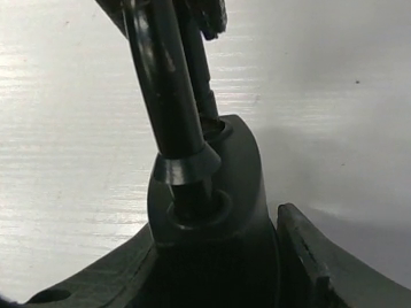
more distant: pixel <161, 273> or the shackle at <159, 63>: Pixel <161, 273>.
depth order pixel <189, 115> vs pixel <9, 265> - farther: Pixel <9, 265>.
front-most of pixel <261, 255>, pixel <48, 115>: Pixel <261, 255>.
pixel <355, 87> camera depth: 14.9 cm.
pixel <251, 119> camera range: 15.8 cm.
